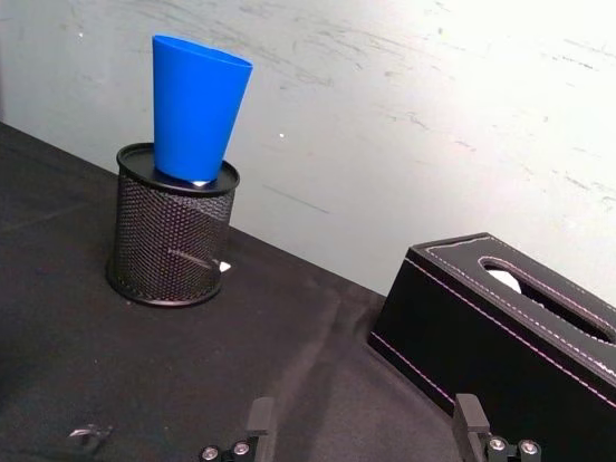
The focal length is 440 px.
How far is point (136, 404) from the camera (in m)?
0.248
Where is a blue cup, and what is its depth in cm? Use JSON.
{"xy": [201, 80], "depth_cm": 26.0}
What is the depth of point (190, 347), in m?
0.298
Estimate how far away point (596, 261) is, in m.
0.600
